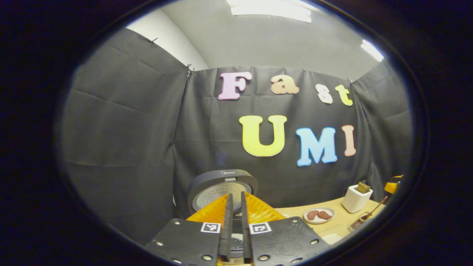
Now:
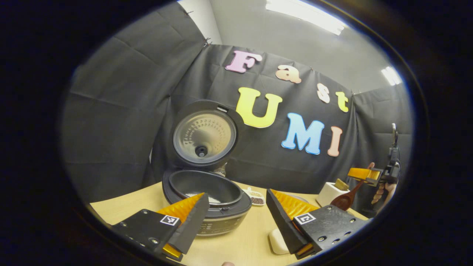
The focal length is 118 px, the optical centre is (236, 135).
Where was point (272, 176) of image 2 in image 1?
[295, 194]
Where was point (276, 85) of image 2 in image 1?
[276, 102]
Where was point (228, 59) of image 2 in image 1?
[217, 86]
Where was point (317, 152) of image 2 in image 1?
[334, 159]
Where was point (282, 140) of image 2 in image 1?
[297, 159]
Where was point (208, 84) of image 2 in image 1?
[206, 120]
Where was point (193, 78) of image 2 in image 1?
[189, 117]
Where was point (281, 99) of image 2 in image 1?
[285, 119]
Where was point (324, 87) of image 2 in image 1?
[323, 87]
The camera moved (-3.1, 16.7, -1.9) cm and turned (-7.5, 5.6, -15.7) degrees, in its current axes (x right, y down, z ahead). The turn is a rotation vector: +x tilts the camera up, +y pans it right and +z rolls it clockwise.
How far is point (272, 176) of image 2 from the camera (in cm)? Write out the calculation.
In image 1: (295, 194)
Lens distortion: too large to triangulate
Depth ≈ 86.6 cm
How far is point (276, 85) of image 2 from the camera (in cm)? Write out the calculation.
In image 1: (276, 102)
Lens distortion: too large to triangulate
Depth ≈ 91.5 cm
